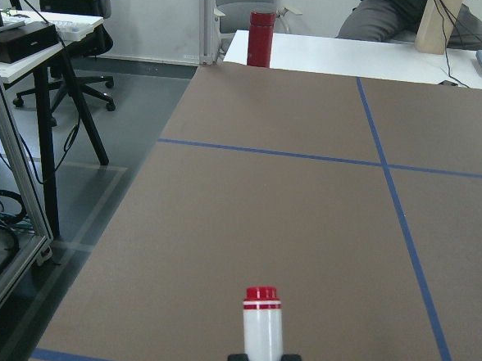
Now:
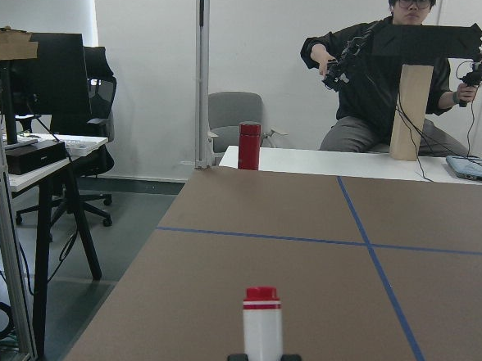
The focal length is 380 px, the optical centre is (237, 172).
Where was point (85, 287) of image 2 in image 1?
[94, 172]
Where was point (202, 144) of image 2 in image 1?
[207, 35]
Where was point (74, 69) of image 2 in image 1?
out of view
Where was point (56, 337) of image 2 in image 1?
[69, 220]
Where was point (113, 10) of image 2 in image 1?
out of view
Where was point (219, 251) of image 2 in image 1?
[225, 170]
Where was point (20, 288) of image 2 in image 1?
[27, 179]
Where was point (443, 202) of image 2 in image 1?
[469, 114]
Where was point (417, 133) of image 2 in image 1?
[450, 22]
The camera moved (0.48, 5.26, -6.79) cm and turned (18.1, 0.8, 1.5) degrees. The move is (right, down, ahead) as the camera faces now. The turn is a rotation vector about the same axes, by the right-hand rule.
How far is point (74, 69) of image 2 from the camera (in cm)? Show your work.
Match in image 1: out of view, so can't triangulate
Depth ≈ 155.3 cm
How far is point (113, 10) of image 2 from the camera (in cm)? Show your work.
Match in image 1: out of view, so can't triangulate
Depth ≈ 265.0 cm
